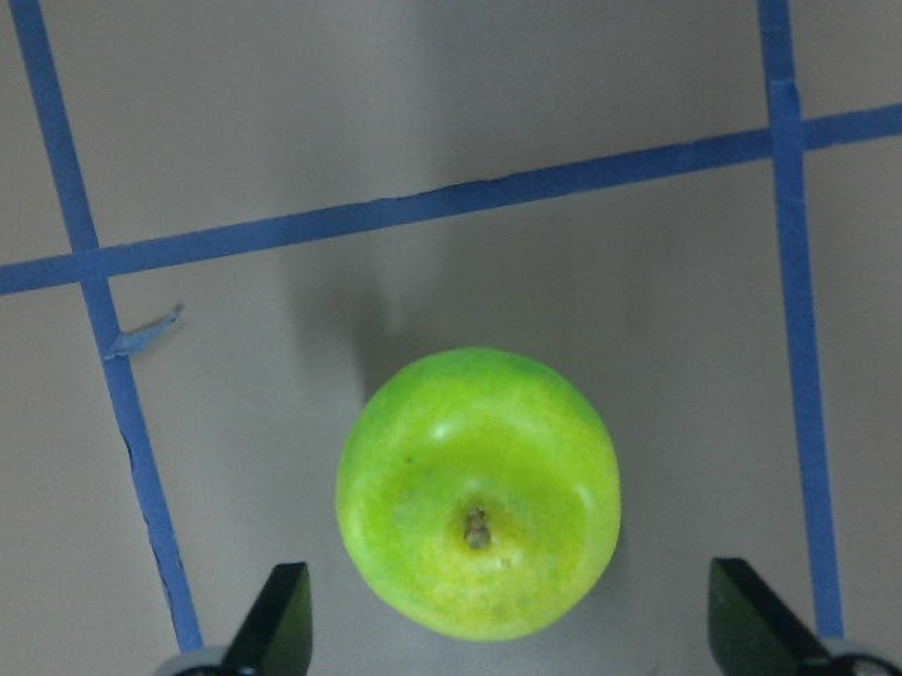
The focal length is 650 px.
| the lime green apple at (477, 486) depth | 16.7 centimetres |
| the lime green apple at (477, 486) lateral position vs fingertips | Left: 0.7 centimetres |
